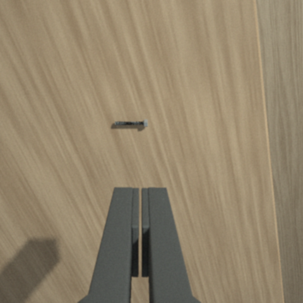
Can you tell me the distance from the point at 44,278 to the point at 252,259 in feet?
0.624

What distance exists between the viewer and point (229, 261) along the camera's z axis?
0.237 metres

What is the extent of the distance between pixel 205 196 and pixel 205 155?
0.035 meters

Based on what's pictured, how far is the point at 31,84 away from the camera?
0.550 feet

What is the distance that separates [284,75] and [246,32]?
84.5 centimetres

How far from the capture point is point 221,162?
19.3 cm

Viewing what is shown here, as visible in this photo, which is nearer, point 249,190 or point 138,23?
point 138,23

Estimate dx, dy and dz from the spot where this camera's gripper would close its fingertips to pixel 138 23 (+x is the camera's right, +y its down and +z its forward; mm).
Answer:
(-3, -99, 42)

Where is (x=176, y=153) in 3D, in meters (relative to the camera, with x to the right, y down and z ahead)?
(0.017, 0.001, 0.190)

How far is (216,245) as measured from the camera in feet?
0.750

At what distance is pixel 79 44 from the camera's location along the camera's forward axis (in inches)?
6.20

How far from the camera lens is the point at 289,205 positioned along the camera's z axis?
112.1 cm

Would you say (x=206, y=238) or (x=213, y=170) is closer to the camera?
(x=213, y=170)

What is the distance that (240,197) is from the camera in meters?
0.207

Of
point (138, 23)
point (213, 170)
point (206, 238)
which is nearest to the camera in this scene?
point (138, 23)

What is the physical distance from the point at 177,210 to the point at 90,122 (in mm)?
96

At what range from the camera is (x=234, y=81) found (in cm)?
16.8

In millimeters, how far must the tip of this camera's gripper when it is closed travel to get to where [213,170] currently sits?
99

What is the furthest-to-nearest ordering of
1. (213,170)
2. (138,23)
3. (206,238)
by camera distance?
(206,238), (213,170), (138,23)

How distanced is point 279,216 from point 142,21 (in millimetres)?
1181

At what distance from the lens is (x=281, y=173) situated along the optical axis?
1.055m

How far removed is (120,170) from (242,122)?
9.1cm

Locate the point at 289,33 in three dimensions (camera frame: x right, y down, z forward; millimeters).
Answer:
(418, -358, 837)

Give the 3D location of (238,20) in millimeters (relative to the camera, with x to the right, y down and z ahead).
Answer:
(49, -74, 153)

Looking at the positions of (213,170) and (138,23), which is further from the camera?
(213,170)

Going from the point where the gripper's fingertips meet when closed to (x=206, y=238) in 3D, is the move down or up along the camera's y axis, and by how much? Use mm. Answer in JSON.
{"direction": "down", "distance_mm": 48}
